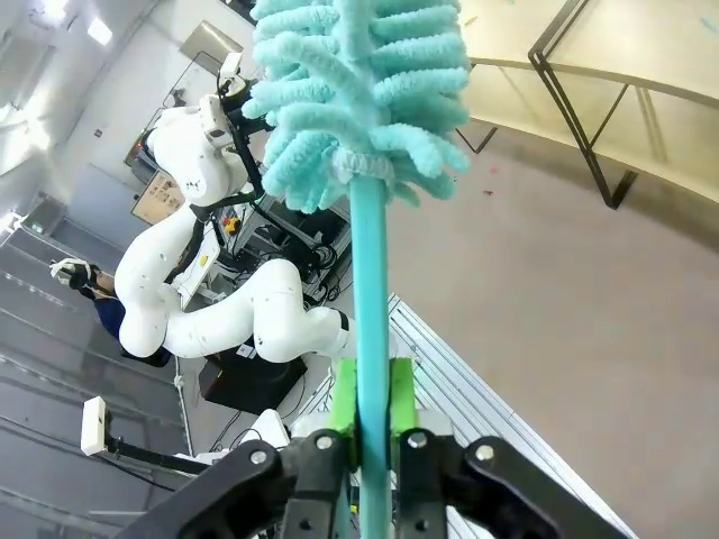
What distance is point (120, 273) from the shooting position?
2.610ft

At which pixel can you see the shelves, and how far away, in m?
(663, 46), 0.295 m

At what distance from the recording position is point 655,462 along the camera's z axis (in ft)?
1.36

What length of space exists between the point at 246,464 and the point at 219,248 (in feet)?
7.66

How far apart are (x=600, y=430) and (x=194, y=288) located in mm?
2188

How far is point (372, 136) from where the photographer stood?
10.3cm

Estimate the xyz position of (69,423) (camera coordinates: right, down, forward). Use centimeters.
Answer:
(-248.6, 126.1, 268.3)

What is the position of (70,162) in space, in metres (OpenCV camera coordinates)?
(-4.311, -1.712, 4.799)

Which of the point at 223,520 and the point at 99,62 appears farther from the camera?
the point at 99,62

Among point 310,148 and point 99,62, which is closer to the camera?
point 310,148

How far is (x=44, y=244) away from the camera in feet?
13.46

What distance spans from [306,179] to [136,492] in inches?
150.33

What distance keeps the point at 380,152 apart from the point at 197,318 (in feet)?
2.85

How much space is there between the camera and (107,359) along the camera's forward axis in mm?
3583

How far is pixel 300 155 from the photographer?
111 millimetres

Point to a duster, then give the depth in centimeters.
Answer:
(360, 89), 10.0 centimeters

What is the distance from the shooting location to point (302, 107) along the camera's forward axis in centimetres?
10.0

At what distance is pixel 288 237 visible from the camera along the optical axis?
8.026ft

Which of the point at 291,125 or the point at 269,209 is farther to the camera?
the point at 269,209
